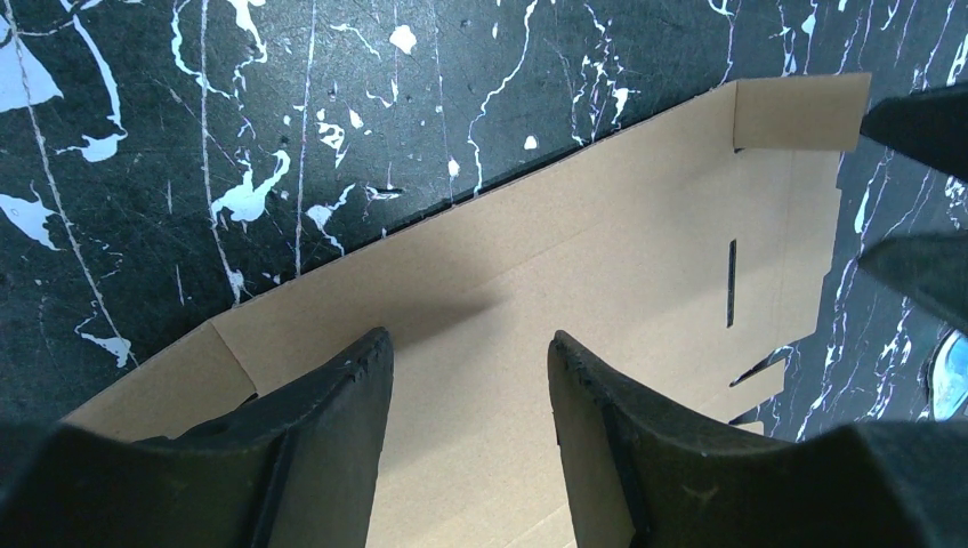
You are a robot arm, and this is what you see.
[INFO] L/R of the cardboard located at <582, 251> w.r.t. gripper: right
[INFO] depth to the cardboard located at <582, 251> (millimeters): 177
